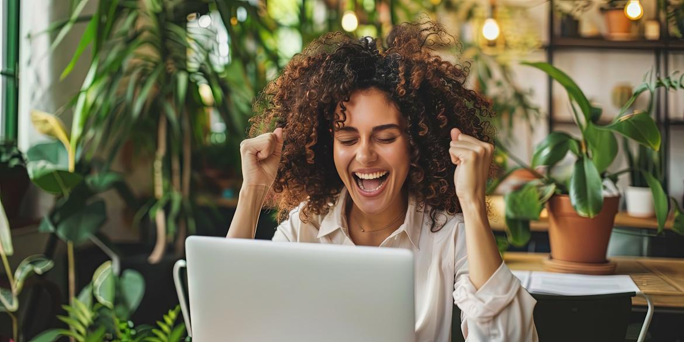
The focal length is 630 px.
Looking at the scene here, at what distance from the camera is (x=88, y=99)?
2.42 meters

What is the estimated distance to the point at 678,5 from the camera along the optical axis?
2.26 metres

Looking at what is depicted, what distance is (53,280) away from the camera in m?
2.95

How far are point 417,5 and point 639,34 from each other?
186cm

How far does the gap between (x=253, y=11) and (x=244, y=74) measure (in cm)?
32

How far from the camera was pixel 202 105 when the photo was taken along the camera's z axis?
2674 mm

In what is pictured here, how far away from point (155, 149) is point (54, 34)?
74 cm

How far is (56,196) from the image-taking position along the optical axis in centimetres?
290

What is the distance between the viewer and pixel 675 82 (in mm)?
1918

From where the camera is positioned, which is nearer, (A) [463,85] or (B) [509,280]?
(B) [509,280]

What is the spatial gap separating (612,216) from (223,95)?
5.10 ft

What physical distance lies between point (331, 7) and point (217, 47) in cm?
291

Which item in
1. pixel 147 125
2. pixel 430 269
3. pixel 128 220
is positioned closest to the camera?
pixel 430 269

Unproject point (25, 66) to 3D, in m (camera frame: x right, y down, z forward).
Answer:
(-1.43, -0.47, 2.85)

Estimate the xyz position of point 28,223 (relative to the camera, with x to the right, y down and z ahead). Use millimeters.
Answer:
(-1343, 225, 2707)

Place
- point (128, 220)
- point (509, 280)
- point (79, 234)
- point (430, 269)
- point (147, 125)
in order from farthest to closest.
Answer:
point (128, 220) > point (147, 125) > point (79, 234) > point (430, 269) > point (509, 280)

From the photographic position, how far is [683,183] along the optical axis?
15.5ft

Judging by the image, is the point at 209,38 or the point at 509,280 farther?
the point at 209,38

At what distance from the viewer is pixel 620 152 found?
469 cm

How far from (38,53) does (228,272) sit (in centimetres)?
238

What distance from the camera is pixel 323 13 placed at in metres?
5.82

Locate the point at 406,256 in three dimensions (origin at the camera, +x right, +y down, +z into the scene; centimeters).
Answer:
(9, 12, 88)

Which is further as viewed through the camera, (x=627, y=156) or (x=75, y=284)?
(x=75, y=284)
